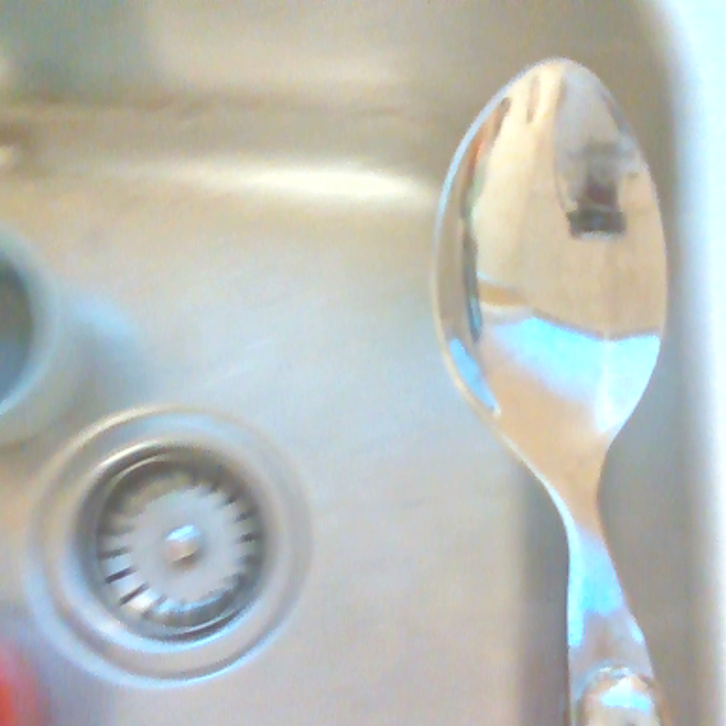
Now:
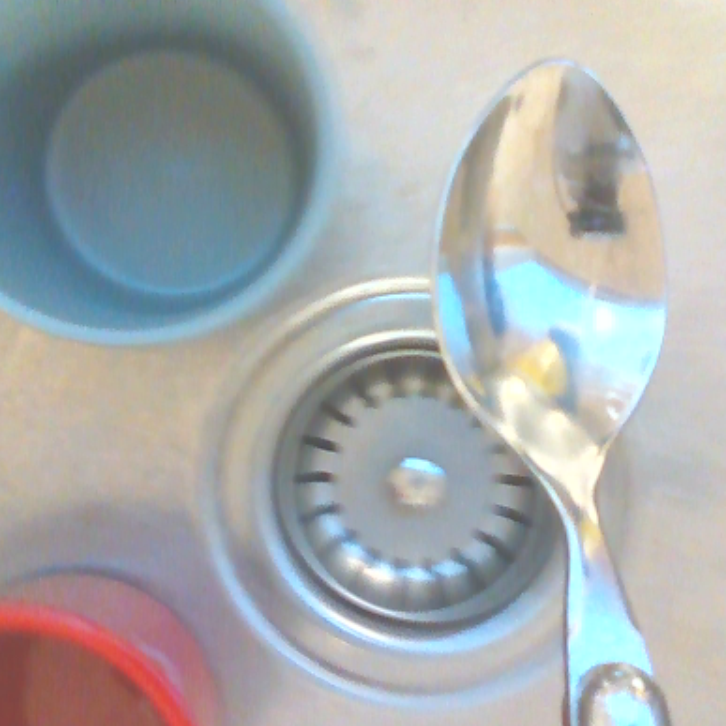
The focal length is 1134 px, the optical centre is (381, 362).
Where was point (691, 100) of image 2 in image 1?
[315, 277]
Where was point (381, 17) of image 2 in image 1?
[119, 251]
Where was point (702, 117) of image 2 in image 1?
[323, 287]
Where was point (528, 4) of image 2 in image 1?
[209, 233]
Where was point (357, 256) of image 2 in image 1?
[115, 397]
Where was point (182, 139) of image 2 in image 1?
out of view
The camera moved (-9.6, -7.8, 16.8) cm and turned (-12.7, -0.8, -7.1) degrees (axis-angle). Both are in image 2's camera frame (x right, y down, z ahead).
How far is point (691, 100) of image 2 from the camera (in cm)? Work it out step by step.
Same point in image 1: (315, 277)
Lens distortion: small
Corrected for the turn = (315, 277) rotated by (12.7, 0.8, 7.1) degrees = (356, 9)
Parallax in x = 356 - 691 = -335 px
Pixels from centre = 356 - 381 = -25 px
Depth = (focal length * move right - pixels from centre * move ahead) / parallax = (1134 * (-9.6) - (-25) * 16.8) / (-335) = (-10886.4 - (-420)) / (-335) = -10466.4 / (-335) = 31.2 cm
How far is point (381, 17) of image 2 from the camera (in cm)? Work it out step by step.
Same point in image 1: (119, 251)
Lens distortion: small
Corrected for the turn = (119, 251) rotated by (12.7, 0.8, 7.1) degrees = (155, -44)
Parallax in x = 155 - 381 = -226 px
Pixels from centre = 155 - 381 = -226 px
Depth = (focal length * move right - pixels from centre * move ahead) / parallax = (1134 * (-9.6) - (-226) * 16.8) / (-226) = (-10886.4 - (-3796.8)) / (-226) = -7089.6 / (-226) = 31.4 cm
